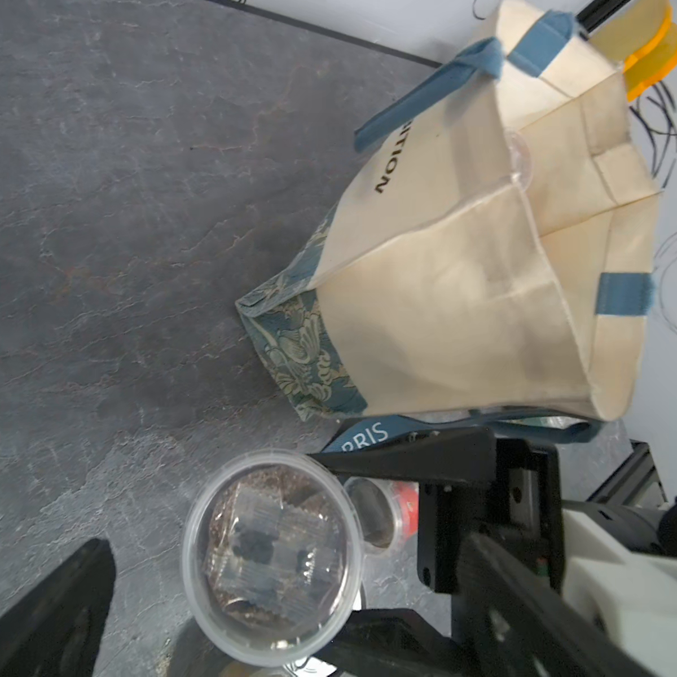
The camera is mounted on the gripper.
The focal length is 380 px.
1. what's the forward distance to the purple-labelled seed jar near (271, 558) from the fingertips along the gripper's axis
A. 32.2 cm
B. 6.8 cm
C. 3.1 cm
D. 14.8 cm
C. 3.1 cm
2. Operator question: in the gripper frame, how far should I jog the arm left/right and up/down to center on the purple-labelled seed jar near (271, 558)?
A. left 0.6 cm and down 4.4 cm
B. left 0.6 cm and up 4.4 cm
A. left 0.6 cm and down 4.4 cm
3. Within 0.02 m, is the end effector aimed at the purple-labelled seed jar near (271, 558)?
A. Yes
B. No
B. No
